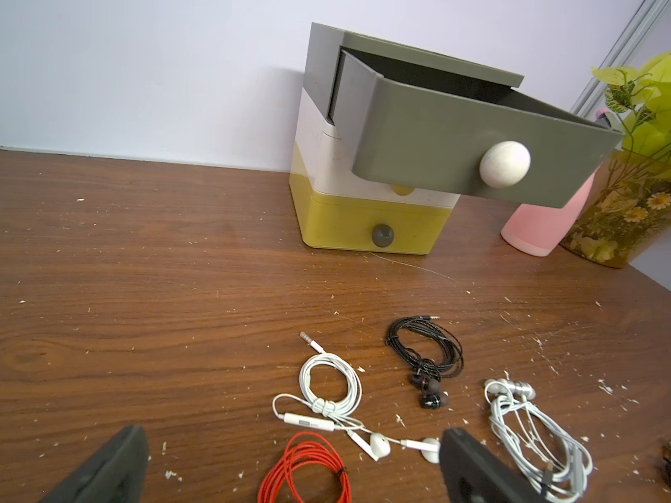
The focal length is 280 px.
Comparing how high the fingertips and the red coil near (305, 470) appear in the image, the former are higher.
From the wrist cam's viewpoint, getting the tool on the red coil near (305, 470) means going down.
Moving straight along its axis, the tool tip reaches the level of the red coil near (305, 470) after 5 centimeters.
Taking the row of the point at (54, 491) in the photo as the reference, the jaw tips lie above it.
